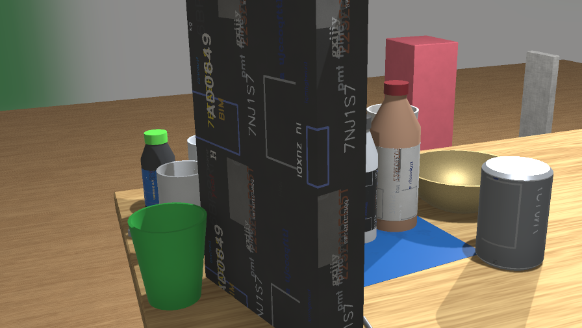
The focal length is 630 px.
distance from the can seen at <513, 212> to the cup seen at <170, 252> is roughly 35.7 cm
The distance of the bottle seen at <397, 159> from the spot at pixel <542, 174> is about 17.0 cm.
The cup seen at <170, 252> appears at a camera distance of 60.3 cm.
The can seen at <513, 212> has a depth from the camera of 66.9 cm.
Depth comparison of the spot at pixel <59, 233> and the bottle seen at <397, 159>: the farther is the spot at pixel <59, 233>.
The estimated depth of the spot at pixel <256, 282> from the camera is 60.6 cm.
